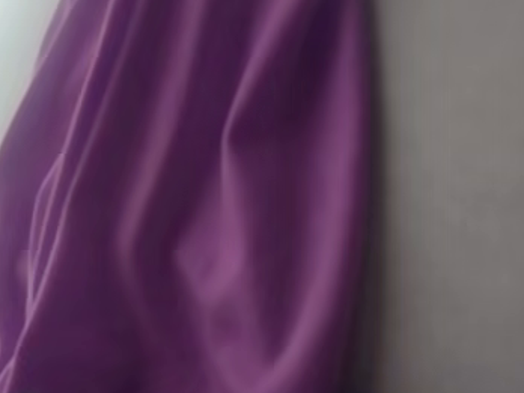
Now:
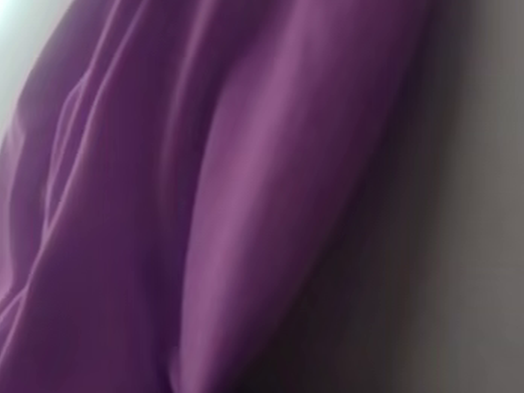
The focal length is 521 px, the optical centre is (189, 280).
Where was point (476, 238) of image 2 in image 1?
[416, 308]
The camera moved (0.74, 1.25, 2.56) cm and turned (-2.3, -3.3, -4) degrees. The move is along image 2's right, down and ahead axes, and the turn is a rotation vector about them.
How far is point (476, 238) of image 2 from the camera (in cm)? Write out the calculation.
In image 1: (416, 308)
Lens distortion: too large to triangulate
Estimated depth ≈ 7.6 cm
